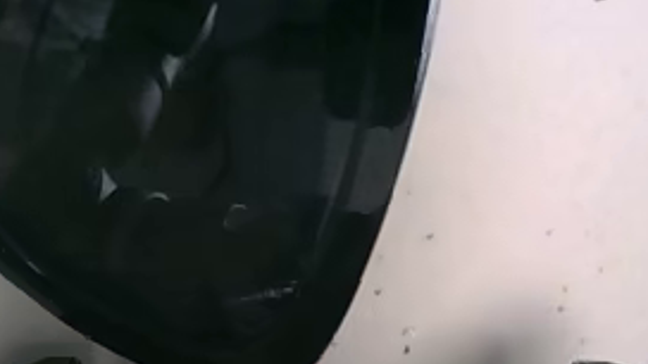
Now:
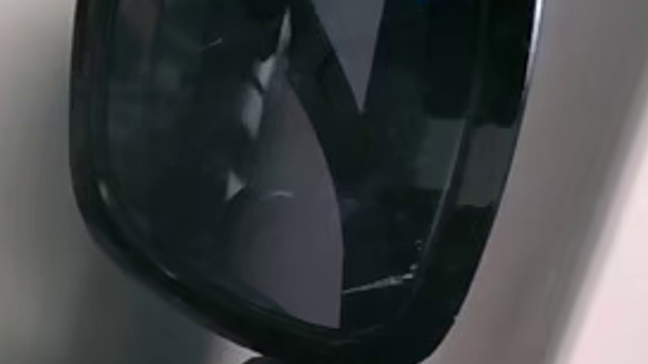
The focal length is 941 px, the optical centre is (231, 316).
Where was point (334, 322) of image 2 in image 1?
moved
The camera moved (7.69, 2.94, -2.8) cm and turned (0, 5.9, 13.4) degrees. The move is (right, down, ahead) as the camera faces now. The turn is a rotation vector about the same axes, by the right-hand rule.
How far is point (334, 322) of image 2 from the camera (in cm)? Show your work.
Match in image 1: it moved, so can't triangulate
Depth by eye: about 12.6 cm
